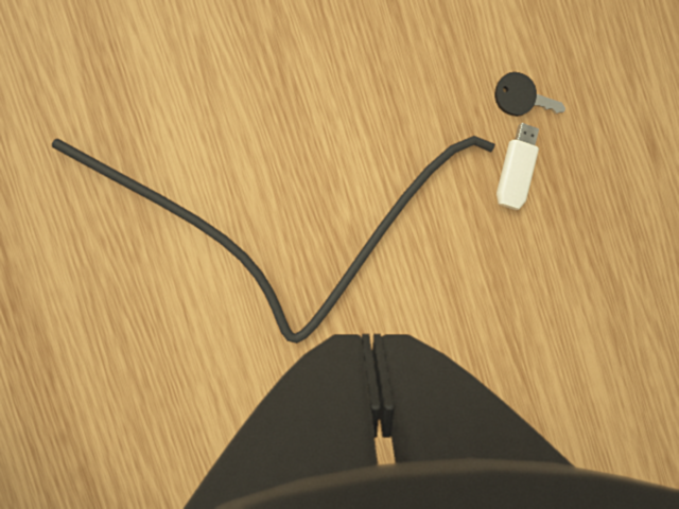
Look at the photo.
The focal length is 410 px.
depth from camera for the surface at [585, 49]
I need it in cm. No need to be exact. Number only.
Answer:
27
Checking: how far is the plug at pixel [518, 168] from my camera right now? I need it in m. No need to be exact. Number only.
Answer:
0.25
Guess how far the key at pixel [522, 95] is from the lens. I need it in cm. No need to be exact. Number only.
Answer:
26
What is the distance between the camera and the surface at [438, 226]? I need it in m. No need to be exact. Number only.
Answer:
0.25
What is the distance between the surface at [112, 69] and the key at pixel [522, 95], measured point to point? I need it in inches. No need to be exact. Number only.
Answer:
9
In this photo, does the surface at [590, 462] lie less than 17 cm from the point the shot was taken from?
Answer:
no
